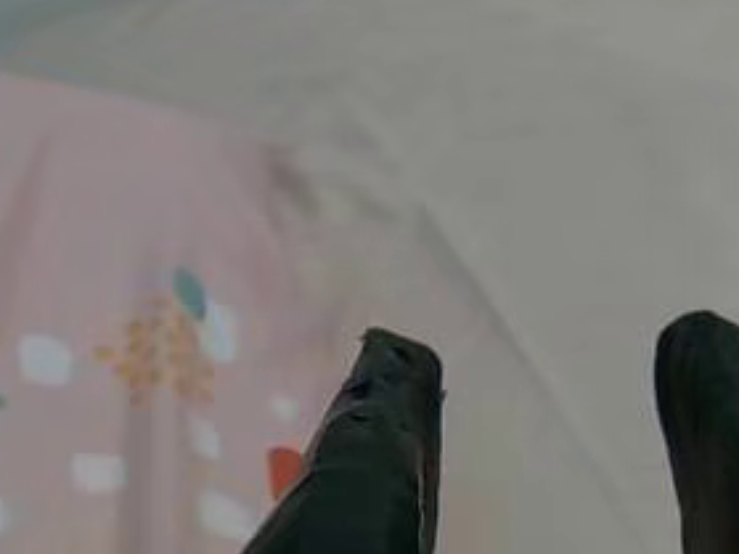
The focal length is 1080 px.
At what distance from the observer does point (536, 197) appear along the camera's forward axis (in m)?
0.632

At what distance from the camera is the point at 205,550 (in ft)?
1.131

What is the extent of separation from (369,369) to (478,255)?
1.678ft

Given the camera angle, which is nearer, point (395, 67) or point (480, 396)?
point (480, 396)

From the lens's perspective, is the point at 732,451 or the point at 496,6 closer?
the point at 732,451

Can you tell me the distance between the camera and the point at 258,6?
0.849m

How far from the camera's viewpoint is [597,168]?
25.18 inches

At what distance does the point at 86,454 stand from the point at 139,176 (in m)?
0.175

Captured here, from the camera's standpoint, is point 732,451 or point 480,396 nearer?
point 732,451

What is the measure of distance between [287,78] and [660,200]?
0.296 meters

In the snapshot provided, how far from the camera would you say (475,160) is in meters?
0.669

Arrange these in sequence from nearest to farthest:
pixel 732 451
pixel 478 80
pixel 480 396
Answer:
pixel 732 451 < pixel 480 396 < pixel 478 80

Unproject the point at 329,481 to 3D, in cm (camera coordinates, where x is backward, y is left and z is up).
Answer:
(-7.8, 0.3, -1.5)

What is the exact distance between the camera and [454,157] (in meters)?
0.675

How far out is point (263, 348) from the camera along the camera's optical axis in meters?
0.445

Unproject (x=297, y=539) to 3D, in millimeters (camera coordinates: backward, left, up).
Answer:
(-73, 5, -18)

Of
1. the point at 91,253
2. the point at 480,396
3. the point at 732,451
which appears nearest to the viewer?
the point at 732,451

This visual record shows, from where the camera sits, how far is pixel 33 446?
349 mm

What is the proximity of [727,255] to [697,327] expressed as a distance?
0.490m

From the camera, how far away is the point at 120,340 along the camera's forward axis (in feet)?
1.310

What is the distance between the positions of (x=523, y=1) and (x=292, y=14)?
177 millimetres

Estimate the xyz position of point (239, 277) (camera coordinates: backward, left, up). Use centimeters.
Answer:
(-47.2, 5.6, 0.0)

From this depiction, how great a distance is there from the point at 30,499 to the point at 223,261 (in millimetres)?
164
